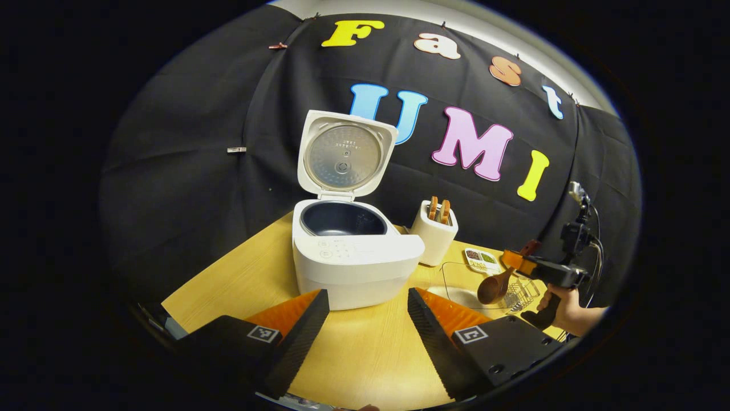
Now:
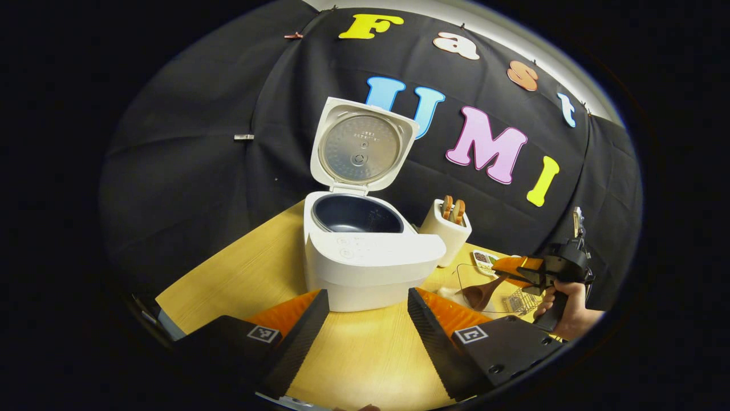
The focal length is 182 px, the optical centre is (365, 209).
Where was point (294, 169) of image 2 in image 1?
[287, 179]
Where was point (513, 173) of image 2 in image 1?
[501, 169]
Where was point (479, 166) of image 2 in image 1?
[466, 165]
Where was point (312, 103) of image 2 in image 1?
[299, 114]
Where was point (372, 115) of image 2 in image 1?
[352, 125]
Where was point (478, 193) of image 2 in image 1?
[467, 192]
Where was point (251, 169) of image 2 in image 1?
[245, 180]
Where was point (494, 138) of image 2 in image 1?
[479, 136]
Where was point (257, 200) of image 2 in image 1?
[253, 210]
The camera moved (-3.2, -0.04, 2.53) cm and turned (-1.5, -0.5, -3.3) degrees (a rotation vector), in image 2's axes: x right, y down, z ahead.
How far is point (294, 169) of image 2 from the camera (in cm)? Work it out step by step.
In image 1: (287, 179)
Lens distortion: too large to triangulate
Estimated depth ≈ 78.9 cm
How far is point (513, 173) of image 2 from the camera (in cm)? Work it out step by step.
In image 1: (501, 169)
Lens distortion: too large to triangulate
Estimated depth ≈ 61.1 cm
